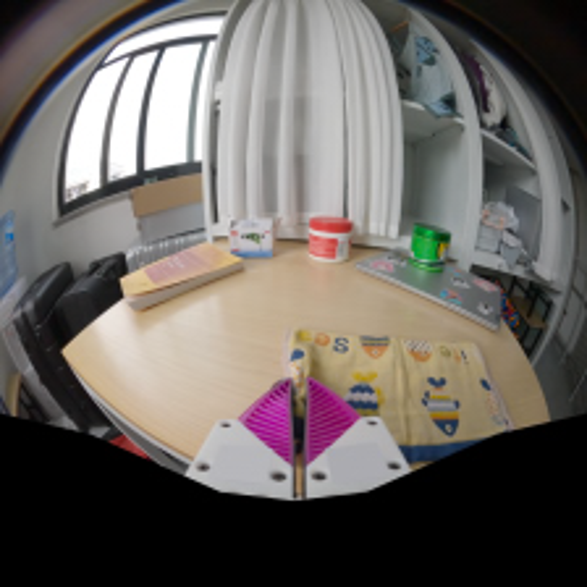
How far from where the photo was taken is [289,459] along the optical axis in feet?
0.23

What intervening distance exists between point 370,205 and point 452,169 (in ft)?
1.32

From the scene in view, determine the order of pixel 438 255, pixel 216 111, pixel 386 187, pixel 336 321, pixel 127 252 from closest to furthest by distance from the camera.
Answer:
pixel 336 321 → pixel 438 255 → pixel 386 187 → pixel 216 111 → pixel 127 252

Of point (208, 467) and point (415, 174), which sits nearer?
point (208, 467)

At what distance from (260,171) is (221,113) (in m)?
0.23

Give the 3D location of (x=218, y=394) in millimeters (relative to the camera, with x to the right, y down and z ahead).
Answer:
(-71, 96, 193)

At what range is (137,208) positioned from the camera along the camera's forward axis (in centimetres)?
68.5

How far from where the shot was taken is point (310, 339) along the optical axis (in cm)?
25.1

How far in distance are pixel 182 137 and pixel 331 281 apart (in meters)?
1.24

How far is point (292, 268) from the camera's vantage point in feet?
1.51

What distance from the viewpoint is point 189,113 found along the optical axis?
894 millimetres

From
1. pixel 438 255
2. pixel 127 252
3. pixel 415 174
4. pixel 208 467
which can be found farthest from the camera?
pixel 415 174

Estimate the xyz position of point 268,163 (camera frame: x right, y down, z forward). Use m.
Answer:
(-0.064, -0.329, 0.517)

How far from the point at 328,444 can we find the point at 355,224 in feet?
1.68

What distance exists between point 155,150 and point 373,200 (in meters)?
1.18

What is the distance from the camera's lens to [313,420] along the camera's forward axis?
0.327 feet

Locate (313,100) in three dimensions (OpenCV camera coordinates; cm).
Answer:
(5.1, -50.5, 43.9)

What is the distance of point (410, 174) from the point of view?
98.0 cm

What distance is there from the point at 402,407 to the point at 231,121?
0.66m

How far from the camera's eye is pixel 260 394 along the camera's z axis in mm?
196

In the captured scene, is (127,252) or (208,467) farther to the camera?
(127,252)

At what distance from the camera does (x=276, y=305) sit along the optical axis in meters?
0.34
